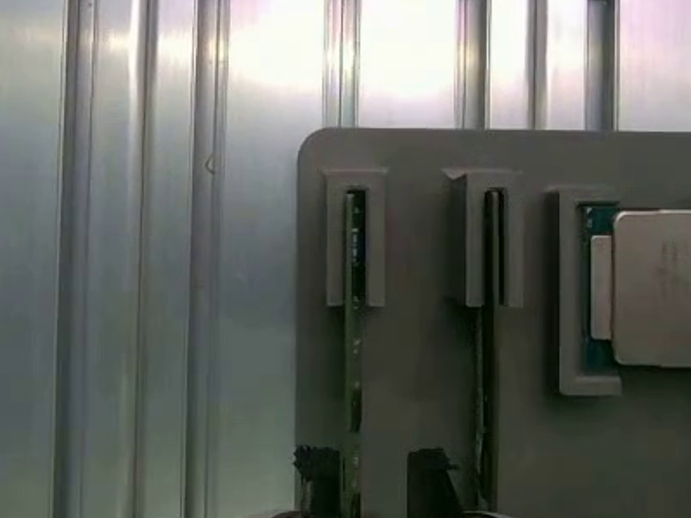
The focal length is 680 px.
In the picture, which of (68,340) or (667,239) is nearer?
(667,239)

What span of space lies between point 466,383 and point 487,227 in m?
0.050

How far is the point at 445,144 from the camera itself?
0.200 m

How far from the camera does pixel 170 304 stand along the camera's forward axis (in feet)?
0.679

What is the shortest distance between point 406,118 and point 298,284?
6.0 cm

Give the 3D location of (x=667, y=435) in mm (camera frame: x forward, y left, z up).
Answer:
(202, -94, -52)

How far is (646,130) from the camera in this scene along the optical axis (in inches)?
8.11

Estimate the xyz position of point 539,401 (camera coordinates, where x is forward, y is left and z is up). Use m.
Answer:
(0.201, -0.056, -0.041)

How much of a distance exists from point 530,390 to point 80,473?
0.137 m

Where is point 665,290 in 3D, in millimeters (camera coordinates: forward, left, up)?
(188, -88, -8)

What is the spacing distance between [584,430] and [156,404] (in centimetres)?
12.7

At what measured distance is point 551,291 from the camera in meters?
0.199

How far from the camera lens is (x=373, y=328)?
199 millimetres

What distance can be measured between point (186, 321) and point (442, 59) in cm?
11.1

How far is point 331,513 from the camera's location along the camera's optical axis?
0.121 meters

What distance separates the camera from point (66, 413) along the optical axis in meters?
0.208

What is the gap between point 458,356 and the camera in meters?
0.200

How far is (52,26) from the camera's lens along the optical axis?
0.203 meters
